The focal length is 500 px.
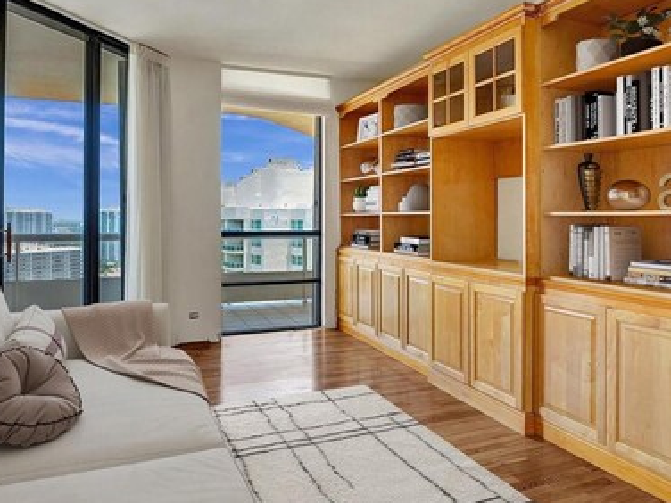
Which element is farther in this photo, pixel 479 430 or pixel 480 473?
pixel 479 430

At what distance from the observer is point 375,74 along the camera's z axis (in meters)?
5.02

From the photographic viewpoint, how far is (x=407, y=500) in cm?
220

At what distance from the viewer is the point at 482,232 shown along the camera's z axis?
12.6 ft

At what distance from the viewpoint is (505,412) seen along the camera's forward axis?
3.00m

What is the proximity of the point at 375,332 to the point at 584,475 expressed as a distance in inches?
86.8

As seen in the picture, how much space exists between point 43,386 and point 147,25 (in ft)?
9.35

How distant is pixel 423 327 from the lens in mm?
3790

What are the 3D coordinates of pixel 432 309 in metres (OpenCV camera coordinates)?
(0.68, 0.40, 3.67)

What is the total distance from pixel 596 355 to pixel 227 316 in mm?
3543

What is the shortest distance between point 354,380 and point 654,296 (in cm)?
202

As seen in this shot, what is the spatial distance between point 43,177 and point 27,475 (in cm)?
242

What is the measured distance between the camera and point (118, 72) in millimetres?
3923

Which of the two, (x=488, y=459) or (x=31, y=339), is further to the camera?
(x=488, y=459)

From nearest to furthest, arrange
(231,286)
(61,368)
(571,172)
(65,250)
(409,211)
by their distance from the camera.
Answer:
(61,368) < (571,172) < (65,250) < (409,211) < (231,286)

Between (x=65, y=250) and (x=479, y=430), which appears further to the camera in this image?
(x=65, y=250)

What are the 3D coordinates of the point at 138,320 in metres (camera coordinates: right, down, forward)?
(-1.07, 0.36, 2.65)

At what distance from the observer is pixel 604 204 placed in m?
2.92

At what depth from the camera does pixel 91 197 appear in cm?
364

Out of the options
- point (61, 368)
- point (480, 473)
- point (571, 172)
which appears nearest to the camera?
point (61, 368)

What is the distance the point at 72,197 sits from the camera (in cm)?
350

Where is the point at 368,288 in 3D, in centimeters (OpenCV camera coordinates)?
(28, 32, 464)

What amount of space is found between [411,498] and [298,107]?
381cm
